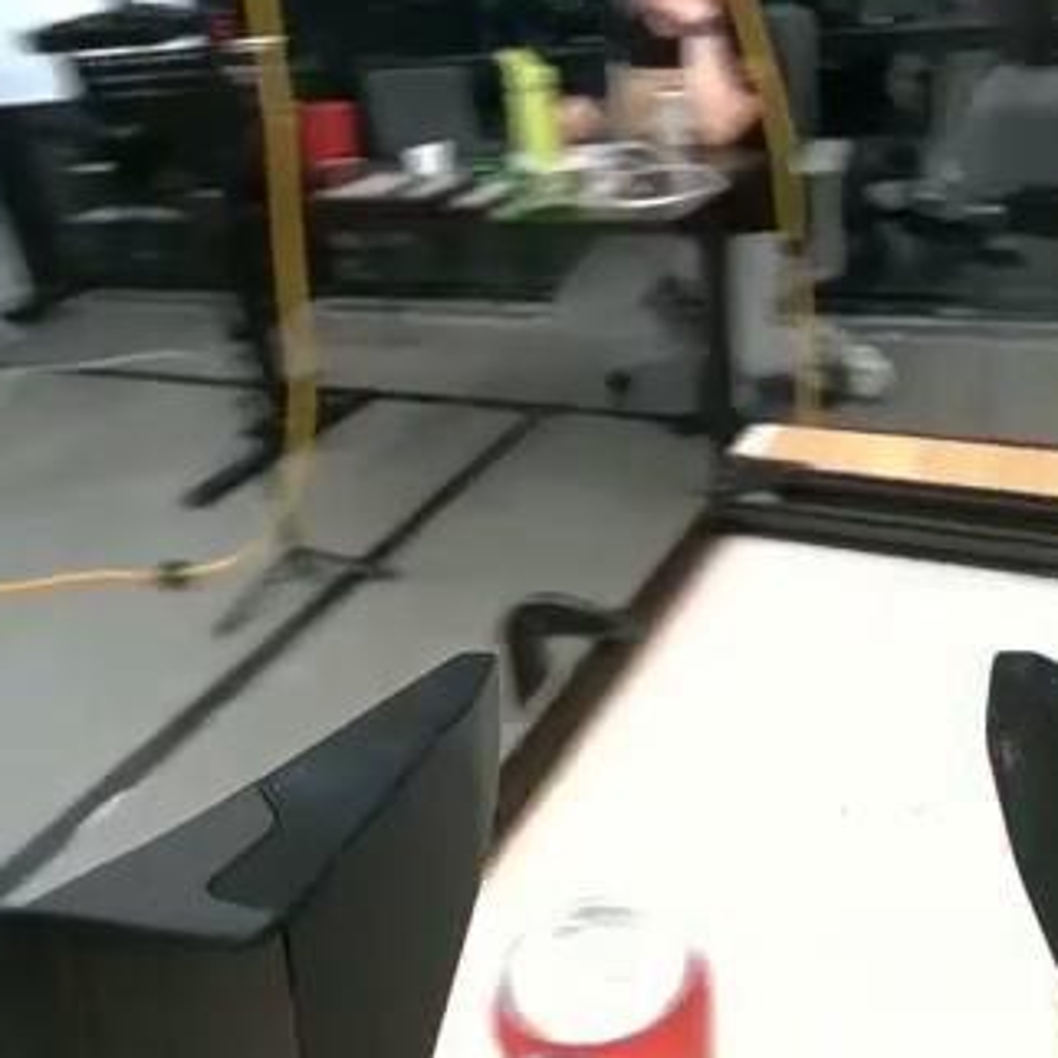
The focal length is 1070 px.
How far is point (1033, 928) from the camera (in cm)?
43.2
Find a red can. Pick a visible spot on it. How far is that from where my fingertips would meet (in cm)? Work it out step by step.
Where the fingertips would meet: pixel (739, 697), depth ≈ 11.0 cm
Red can: pixel (606, 980), depth ≈ 28.9 cm
Forward = object depth - fingertip depth = 28.9 - 11.0 = 17.9 cm
Right of the fingertips ≈ -2.0 cm
Down from the fingertips ≈ 10.9 cm
Total distance = √(forward² + right² + down²) = √(17.9² + (-2.0)² + 10.9²) = 21.1 cm
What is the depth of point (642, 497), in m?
2.68
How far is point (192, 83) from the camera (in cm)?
217.2
